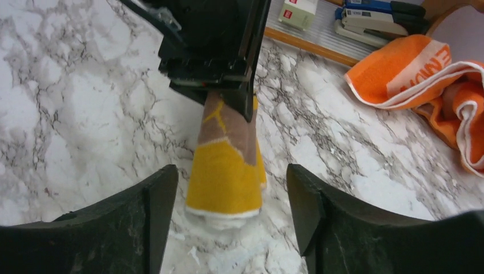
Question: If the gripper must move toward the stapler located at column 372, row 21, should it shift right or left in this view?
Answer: Right

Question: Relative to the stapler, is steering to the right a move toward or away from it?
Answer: Toward

